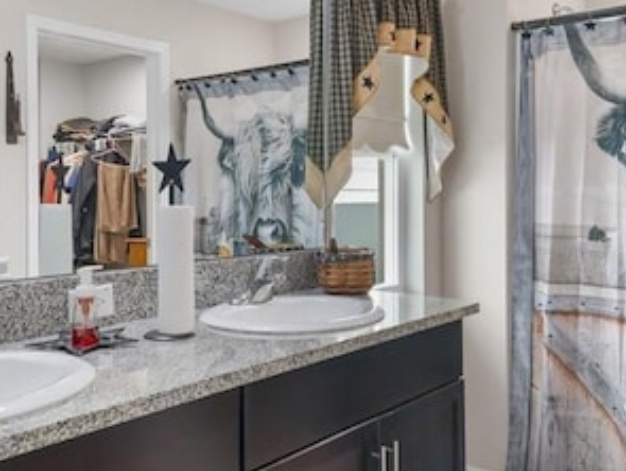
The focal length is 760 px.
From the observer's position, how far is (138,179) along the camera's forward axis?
194 cm

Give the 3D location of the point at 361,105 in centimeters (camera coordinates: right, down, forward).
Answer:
(16, -44, 251)

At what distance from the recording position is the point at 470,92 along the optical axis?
296cm

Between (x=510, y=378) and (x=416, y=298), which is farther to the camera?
(x=510, y=378)

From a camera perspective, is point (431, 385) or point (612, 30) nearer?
point (431, 385)

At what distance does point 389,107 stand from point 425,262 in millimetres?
644

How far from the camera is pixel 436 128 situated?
9.44 ft

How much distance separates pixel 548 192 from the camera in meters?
2.86

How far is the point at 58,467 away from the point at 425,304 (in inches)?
50.0

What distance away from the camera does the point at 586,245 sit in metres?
2.79

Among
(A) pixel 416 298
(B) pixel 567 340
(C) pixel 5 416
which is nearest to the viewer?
(C) pixel 5 416

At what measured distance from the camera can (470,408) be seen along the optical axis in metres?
3.10

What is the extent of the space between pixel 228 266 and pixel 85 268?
0.59 m

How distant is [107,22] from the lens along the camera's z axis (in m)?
1.82

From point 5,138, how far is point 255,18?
0.92 metres

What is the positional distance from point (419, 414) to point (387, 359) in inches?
9.0

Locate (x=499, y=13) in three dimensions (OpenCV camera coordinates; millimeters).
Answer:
(712, -852, 2882)

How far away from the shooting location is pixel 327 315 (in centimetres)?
214

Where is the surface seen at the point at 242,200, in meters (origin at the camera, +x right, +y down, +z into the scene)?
(-0.21, -0.11, 2.27)

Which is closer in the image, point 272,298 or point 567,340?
point 272,298

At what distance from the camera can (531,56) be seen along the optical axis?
9.44 ft

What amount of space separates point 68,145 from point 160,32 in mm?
425

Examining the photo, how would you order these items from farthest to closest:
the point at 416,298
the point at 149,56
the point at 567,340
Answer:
the point at 567,340 > the point at 416,298 > the point at 149,56
